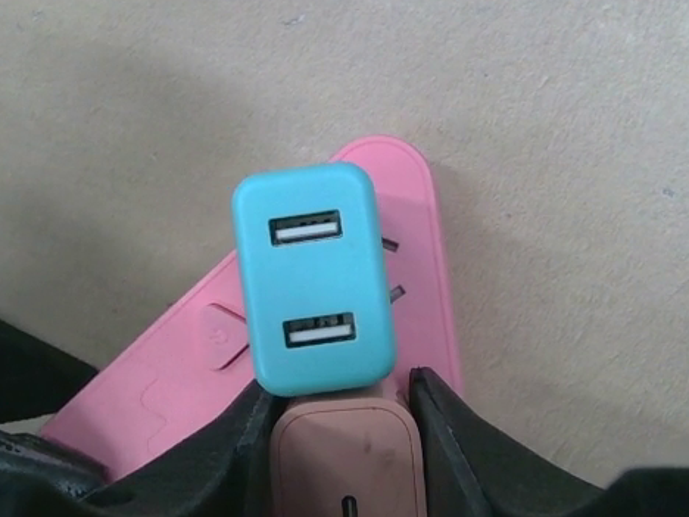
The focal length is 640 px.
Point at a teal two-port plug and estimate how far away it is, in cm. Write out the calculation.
Position in the image: (306, 208)
Edge pixels: (298, 169), (329, 391)
Apparent size = sqrt((329 - 298)**2 + (391 - 169)**2) = 224 px
Real size ~ 3.8 cm
Depth = focal length * real size / apparent size = 640 * 3.8 / 224 = 10.9 cm
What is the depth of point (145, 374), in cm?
15.8
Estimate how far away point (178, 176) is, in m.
0.20
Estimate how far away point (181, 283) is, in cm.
20.2
